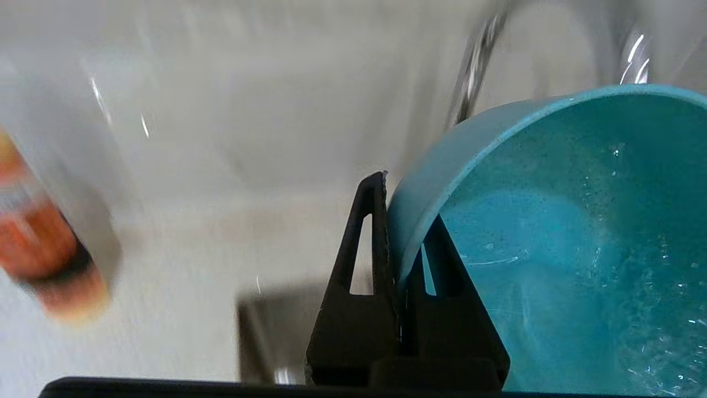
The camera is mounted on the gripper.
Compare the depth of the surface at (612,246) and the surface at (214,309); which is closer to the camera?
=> surface at (612,246)
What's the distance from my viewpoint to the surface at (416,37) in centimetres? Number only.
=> 39
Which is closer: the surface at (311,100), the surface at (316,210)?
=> surface at (311,100)
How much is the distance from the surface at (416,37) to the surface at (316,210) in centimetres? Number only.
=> 24
